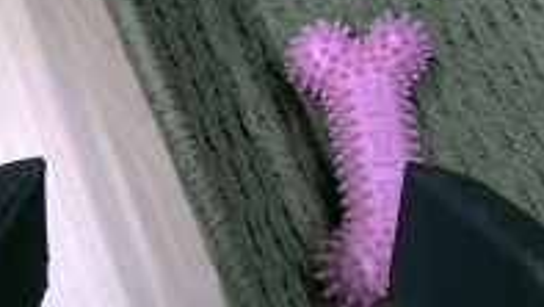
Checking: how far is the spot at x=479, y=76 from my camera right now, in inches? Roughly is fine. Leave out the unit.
11
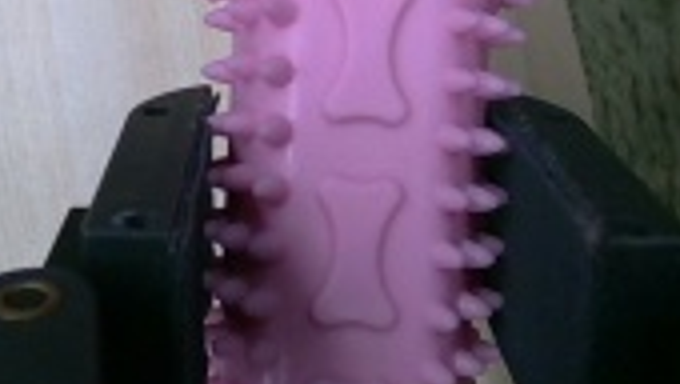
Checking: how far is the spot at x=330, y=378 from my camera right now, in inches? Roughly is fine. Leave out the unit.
3
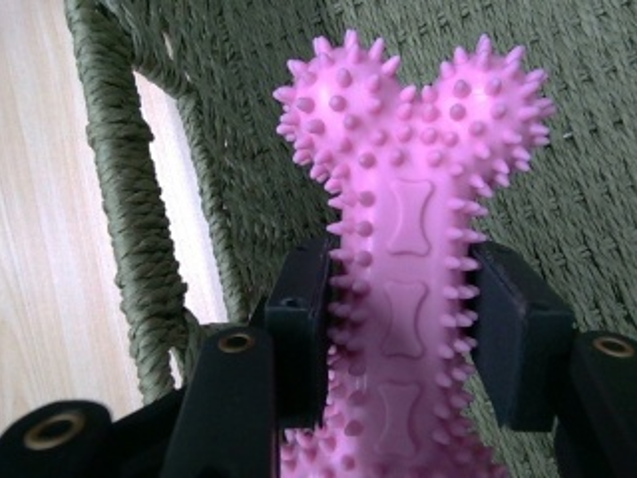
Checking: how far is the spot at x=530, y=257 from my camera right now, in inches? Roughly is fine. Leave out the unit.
7
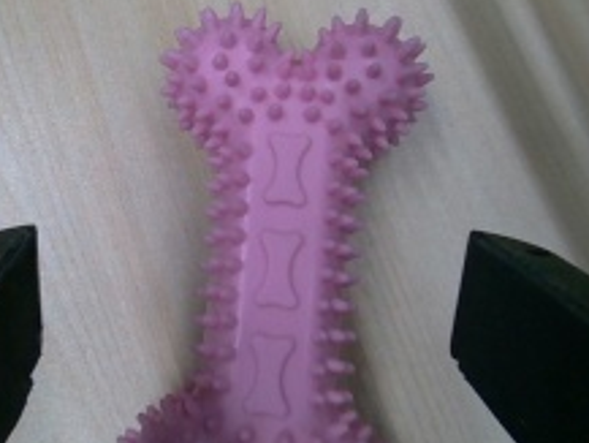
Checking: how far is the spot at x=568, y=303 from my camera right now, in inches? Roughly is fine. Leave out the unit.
3
